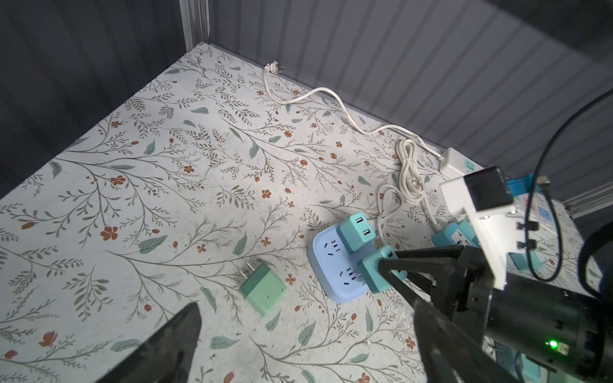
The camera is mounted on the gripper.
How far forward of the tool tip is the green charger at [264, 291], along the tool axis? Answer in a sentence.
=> Moving straight along its axis, the tool tip reaches the level of the green charger at [264, 291] after 4.9 inches.
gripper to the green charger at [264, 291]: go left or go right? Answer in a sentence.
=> Measured against the claw, the green charger at [264, 291] lies left.
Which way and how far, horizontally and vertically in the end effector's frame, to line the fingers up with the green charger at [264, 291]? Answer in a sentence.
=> The sideways and vertical offset from the gripper's axis to the green charger at [264, 291] is 2.0 inches left and 5.3 inches down.
